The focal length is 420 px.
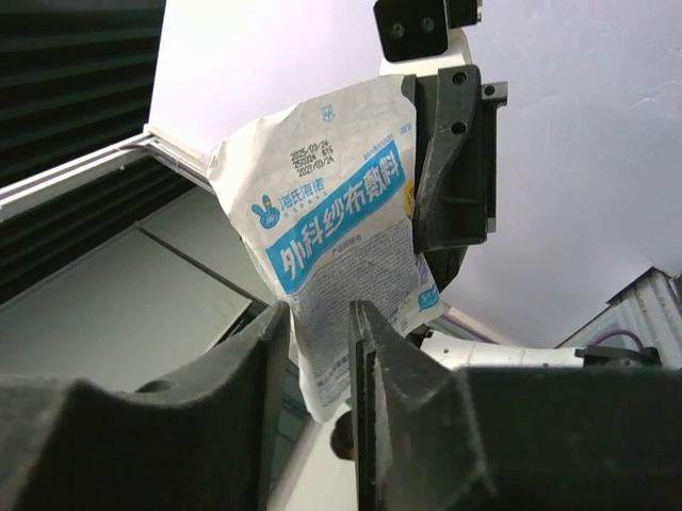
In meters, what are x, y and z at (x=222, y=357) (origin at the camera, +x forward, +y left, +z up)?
(0.090, 0.026, -0.021)

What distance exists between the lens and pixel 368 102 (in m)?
0.176

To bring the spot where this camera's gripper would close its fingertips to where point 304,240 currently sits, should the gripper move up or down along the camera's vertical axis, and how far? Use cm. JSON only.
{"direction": "up", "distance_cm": 2.4}

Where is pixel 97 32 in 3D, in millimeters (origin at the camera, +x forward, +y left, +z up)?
(2639, 1555, 1447)

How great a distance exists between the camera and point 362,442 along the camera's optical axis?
0.095m

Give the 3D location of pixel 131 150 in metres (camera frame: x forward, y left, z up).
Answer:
(0.841, 0.425, 0.220)

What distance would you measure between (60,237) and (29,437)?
4012mm

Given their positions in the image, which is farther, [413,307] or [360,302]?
[413,307]

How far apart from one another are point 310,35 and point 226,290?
131.67 inches

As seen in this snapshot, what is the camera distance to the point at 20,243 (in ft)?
10.104

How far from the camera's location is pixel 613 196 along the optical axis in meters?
0.627

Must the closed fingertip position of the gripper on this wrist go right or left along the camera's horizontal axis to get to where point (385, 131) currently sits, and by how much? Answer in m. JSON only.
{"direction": "right", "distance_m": 0.026}

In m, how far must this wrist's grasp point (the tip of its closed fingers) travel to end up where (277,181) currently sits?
0.047

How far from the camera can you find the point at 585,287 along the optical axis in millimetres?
720

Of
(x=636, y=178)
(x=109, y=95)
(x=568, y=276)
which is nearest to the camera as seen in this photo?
(x=636, y=178)

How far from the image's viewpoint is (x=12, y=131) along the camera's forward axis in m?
2.501

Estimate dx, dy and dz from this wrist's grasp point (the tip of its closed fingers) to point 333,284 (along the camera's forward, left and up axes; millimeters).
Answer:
(11, -5, 7)

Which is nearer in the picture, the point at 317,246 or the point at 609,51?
the point at 317,246

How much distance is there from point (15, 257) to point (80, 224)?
20.86 inches

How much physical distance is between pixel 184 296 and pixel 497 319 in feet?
10.613

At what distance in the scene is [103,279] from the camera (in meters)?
3.447

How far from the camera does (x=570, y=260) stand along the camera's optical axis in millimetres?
703

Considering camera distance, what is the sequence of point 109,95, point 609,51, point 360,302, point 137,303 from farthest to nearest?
point 137,303
point 109,95
point 609,51
point 360,302

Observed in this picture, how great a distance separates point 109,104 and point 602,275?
11.045 feet

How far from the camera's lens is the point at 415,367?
0.275 feet

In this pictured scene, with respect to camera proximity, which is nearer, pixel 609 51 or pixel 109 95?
pixel 609 51

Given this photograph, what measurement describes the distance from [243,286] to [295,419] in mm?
1483
